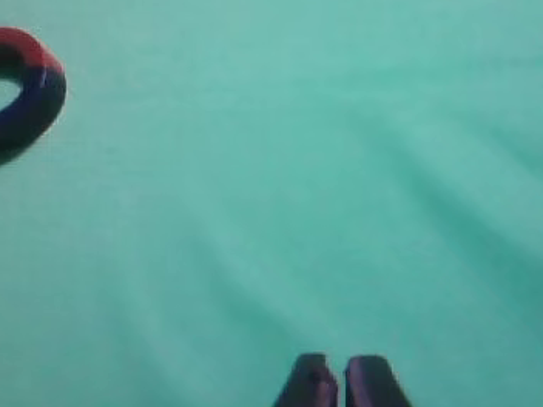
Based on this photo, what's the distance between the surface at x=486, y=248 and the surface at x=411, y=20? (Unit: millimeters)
~126 mm
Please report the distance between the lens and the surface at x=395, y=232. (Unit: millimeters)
~345 mm
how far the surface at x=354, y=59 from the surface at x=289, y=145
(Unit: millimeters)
~56 mm
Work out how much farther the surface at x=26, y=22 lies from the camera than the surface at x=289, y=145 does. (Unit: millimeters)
~63 mm
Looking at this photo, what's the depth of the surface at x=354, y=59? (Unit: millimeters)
~380 mm
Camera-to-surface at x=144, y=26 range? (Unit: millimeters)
~416 mm
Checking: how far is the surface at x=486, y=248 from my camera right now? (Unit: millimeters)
~333 mm
